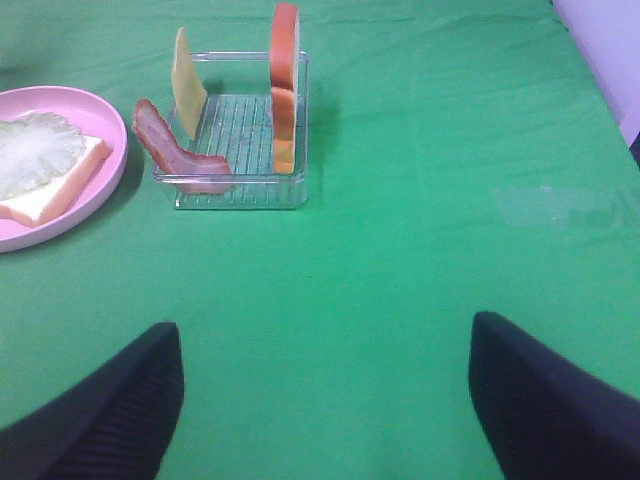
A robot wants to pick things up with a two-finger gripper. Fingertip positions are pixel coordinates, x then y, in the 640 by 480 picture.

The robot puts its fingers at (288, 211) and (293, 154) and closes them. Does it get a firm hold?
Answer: No

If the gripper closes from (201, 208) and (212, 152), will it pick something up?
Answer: Yes

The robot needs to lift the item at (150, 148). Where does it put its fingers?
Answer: [[199, 208], [213, 151]]

